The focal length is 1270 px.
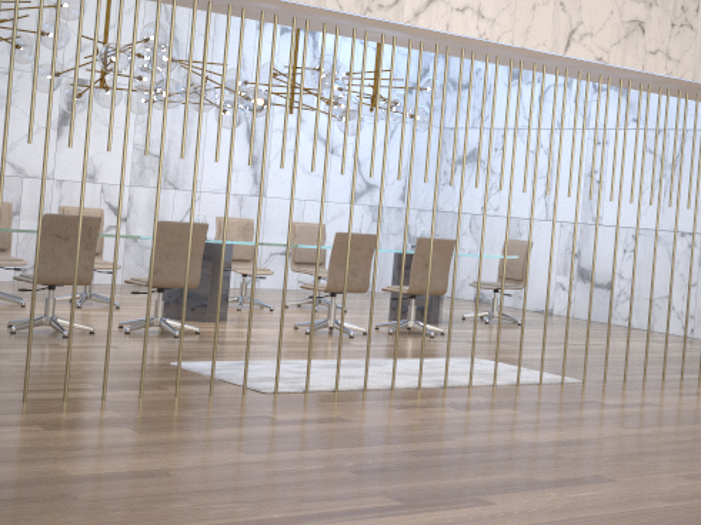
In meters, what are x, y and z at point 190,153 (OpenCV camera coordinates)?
(-2.06, -1.42, 16.50)

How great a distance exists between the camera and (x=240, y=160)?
55.5 feet

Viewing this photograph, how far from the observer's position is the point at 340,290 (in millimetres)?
12122

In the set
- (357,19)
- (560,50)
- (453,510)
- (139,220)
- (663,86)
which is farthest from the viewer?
(139,220)

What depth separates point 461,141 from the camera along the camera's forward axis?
1856cm

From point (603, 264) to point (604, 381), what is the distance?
6209mm

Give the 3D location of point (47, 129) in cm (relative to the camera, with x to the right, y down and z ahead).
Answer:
(-171, -76, 729)

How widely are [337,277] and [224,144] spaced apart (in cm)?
523

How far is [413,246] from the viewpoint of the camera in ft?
46.9

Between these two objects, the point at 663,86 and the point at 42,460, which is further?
the point at 663,86

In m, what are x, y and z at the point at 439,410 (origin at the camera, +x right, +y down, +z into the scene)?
(0.57, 0.95, 8.18)

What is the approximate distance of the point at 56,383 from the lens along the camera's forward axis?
813 cm

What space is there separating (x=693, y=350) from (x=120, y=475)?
9.07 meters

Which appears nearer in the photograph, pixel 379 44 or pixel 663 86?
pixel 663 86

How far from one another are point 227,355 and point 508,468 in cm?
401

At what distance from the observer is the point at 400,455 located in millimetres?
6615

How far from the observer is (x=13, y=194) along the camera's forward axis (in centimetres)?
1520

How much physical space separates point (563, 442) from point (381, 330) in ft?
18.9

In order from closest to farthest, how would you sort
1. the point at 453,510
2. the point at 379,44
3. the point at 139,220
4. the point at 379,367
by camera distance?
1. the point at 453,510
2. the point at 379,367
3. the point at 379,44
4. the point at 139,220

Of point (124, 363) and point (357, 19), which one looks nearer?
point (357, 19)

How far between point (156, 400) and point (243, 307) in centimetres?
660

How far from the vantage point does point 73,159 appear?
15.6m

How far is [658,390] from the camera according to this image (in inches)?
393
